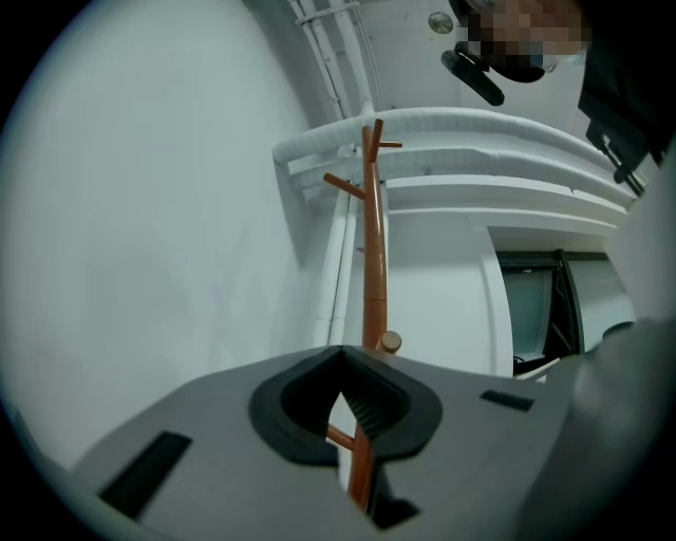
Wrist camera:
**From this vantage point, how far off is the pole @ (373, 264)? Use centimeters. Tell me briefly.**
Along the camera's viewing axis, the pole @ (373, 264) is 20.1 cm out.

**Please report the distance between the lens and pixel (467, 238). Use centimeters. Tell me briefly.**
In camera coordinates, pixel (467, 238) has a depth of 70.0 cm.

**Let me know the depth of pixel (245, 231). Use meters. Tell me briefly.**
The range from the camera to pixel (245, 231) is 0.562 m.

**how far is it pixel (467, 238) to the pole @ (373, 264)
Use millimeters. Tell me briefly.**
The direct distance between pixel (467, 238) and the pole @ (373, 264) works out to 828 mm.

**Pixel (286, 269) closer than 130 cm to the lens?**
Yes

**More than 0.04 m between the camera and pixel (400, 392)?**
Yes

